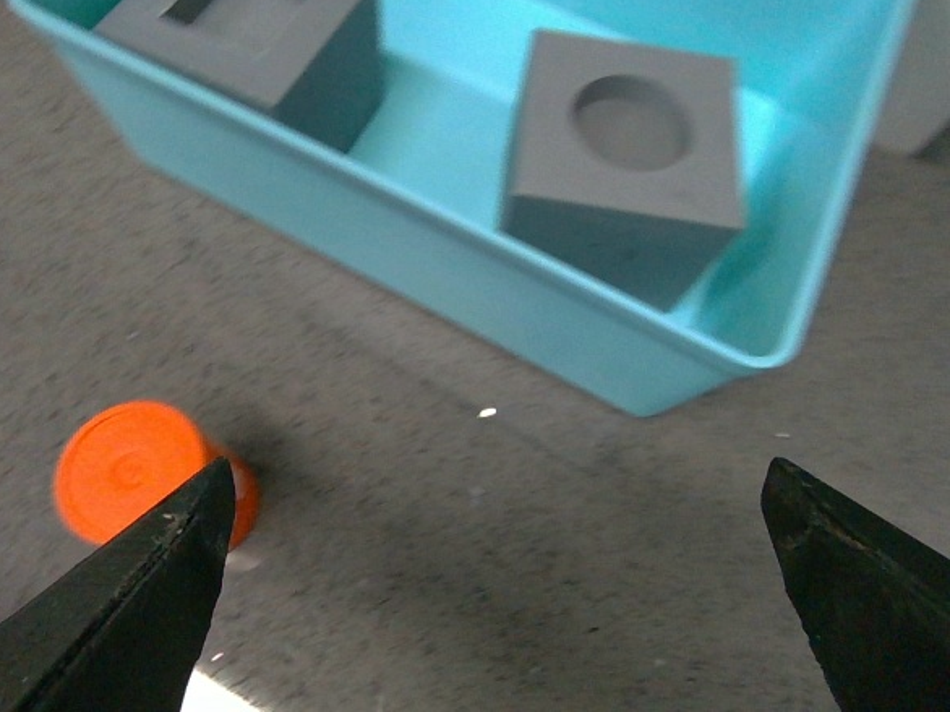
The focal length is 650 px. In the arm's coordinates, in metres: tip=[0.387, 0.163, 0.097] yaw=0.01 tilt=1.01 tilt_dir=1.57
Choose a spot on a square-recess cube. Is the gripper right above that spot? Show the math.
Square-recess cube: pixel (263, 18)
Where the gripper would land: (438, 593)
Gap right in the image ≈ -0.087 m
Gap up in the image ≈ 0.236 m
Image right, in the arm's axes = (cos(yaw), sin(yaw)) = (cos(0.01), sin(0.01)) = (1.000, 0.010)
Image up, in the arm's axes = (-sin(yaw), cos(yaw)) = (-0.010, 1.000)
Move = gap right * image right + gap up * image up = -0.087 * (1.000, 0.010) + 0.236 * (-0.010, 1.000) = (-0.089, 0.235) m
Target = tip + move = (0.387, 0.163) + (-0.089, 0.235) = (0.298, 0.398) m
Distance to move = sqrt((-0.089)^2 + 0.235^2) = 0.251 m
Lined up (within 0.02 m)? 0.251 >= 0.02, so no
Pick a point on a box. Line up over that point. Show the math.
Box: pixel (808, 10)
Where the gripper would land: (438, 593)
Gap right in the image ≈ 0.185 m
Gap up in the image ≈ 0.276 m
Image right, in the arm's axes = (cos(yaw), sin(yaw)) = (cos(0.01), sin(0.01)) = (1.000, 0.010)
Image up, in the arm's axes = (-sin(yaw), cos(yaw)) = (-0.010, 1.000)
Move = gap right * image right + gap up * image up = 0.185 * (1.000, 0.010) + 0.276 * (-0.010, 1.000) = (0.182, 0.278) m
Target = tip + move = (0.387, 0.163) + (0.182, 0.278) = (0.569, 0.441) m
Distance to move = sqrt(0.182^2 + 0.278^2) = 0.332 m
Lined up already (within 0.02 m)? 0.332 >= 0.02, so no
